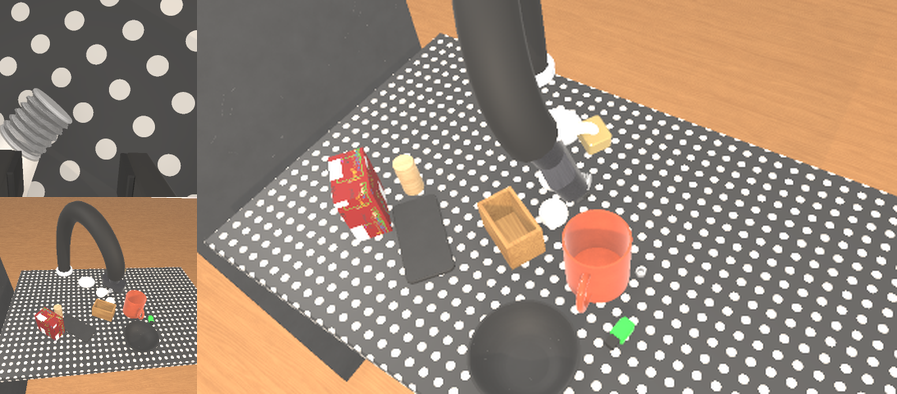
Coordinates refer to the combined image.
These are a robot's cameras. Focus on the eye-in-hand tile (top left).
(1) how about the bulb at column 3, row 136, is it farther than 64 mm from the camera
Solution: Yes
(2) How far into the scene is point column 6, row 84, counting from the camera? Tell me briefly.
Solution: The distance from the camera to point column 6, row 84 is 147 mm.
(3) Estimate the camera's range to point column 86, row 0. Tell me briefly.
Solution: Point column 86, row 0 has a depth from the camera of 148 mm.
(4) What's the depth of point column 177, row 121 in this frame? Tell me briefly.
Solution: Point column 177, row 121 is at a depth of 141 mm.
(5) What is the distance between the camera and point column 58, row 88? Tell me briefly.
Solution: Point column 58, row 88 has a depth from the camera of 145 mm.
